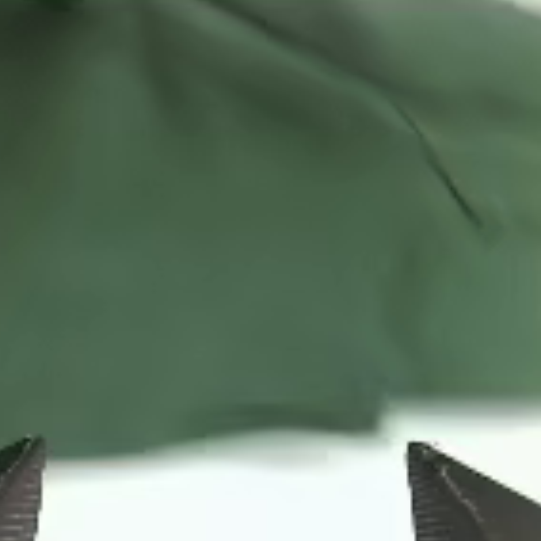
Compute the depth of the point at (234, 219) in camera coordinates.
299 millimeters
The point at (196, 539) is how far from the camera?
310 millimeters
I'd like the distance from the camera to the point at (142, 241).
283 millimeters
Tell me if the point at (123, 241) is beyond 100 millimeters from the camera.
Yes
